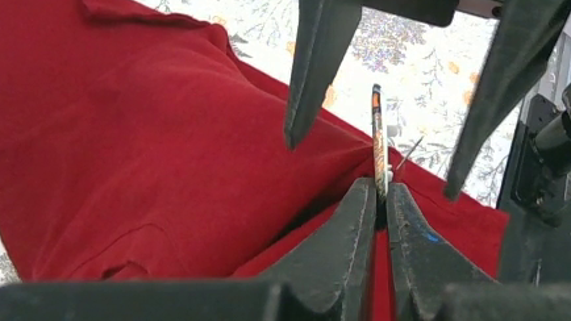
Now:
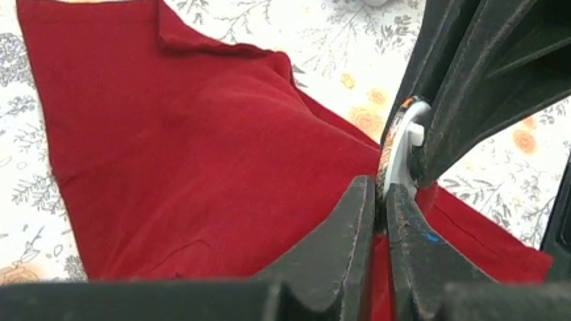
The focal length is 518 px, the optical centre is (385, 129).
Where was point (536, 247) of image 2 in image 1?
[492, 206]
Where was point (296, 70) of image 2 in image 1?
[238, 40]
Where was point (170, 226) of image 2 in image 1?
[114, 212]
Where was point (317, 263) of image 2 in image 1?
on the gripper
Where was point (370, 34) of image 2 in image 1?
hidden
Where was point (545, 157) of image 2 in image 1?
hidden
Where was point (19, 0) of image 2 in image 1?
out of view
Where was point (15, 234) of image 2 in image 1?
out of view
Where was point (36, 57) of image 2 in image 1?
out of view
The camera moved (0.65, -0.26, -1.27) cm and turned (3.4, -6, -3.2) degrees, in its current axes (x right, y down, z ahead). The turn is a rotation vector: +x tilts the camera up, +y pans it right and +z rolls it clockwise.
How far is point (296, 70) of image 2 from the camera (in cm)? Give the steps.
Match in image 1: (238, 40)
Lens distortion: small
Corrected for the turn = (238, 40) rotated by (-3.4, 6, 3.2) degrees = (300, 67)
Disparity in x = 300 - 296 = 4 px, too small to triangulate
Depth ≈ 55.5 cm
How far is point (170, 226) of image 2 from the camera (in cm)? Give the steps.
Match in image 1: (114, 212)
Lens distortion: small
Corrected for the turn = (114, 212) rotated by (-3.4, 6, 3.2) degrees = (173, 226)
Disparity in x = 173 - 170 = 3 px, too small to triangulate
Depth ≈ 40.4 cm
